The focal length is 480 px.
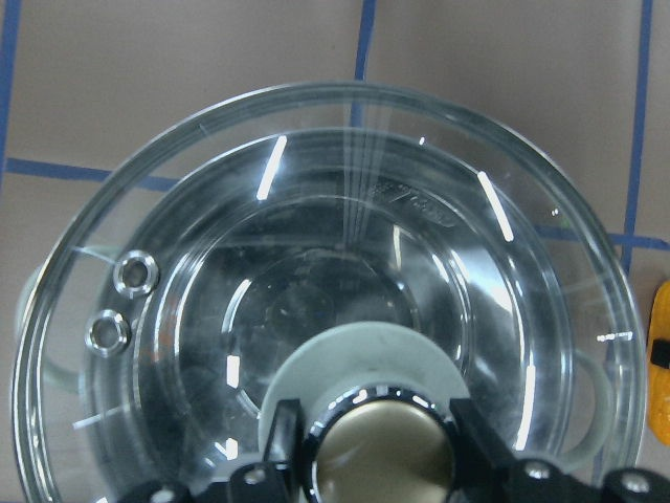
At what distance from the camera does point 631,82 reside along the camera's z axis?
0.40 meters

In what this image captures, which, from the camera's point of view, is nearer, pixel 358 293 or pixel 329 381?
pixel 329 381

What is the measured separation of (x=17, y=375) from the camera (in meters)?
0.21

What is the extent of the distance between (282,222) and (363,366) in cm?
9.8

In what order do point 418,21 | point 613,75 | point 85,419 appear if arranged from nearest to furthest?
1. point 85,419
2. point 418,21
3. point 613,75

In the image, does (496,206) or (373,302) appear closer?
(496,206)

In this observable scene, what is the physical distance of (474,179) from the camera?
230mm

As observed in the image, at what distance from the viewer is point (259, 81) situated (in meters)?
0.35

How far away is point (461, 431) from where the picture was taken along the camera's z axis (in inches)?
5.32

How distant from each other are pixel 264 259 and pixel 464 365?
4.49 inches

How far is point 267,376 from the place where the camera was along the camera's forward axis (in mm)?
246

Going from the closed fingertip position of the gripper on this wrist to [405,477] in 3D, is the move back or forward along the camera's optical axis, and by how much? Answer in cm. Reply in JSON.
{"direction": "back", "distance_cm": 1.9}

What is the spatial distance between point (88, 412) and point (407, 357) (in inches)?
5.84

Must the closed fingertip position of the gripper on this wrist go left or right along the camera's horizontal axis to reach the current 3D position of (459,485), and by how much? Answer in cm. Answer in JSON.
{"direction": "right", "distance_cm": 2.0}

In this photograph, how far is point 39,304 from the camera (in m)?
0.21

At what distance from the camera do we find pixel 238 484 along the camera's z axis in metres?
0.11

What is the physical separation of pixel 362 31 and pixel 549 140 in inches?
6.70

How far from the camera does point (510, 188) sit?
8.98 inches

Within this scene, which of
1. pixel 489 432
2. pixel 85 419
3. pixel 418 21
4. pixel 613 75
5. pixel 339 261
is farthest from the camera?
pixel 613 75

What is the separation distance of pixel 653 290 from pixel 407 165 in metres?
0.30

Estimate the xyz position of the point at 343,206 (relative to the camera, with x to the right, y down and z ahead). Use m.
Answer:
(0.002, -0.022, 0.245)

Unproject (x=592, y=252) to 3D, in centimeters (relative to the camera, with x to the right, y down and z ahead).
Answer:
(11.7, 0.1, 22.4)

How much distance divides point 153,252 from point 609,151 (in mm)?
361

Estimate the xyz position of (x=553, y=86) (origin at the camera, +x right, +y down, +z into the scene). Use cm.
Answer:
(17.1, -13.1, 38.7)

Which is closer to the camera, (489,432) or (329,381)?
(489,432)

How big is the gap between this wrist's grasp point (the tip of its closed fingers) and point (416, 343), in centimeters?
3.9

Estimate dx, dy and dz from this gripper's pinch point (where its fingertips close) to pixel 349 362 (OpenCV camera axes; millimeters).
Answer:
(-8, -19, 13)
